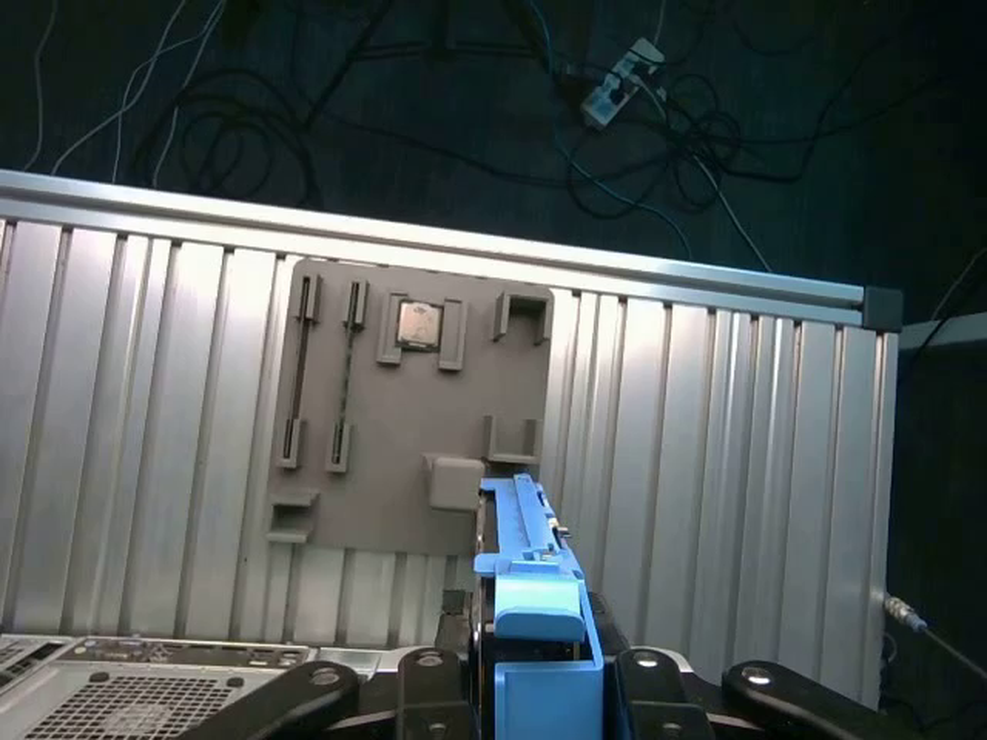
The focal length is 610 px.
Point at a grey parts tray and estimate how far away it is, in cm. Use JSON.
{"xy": [412, 384], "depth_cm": 47.5}
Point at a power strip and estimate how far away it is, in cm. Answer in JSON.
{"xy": [642, 60], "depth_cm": 138.9}
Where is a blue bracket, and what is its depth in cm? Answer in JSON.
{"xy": [552, 697], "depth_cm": 10.7}
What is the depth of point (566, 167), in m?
1.37
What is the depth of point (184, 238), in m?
0.47
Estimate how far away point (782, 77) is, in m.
1.43
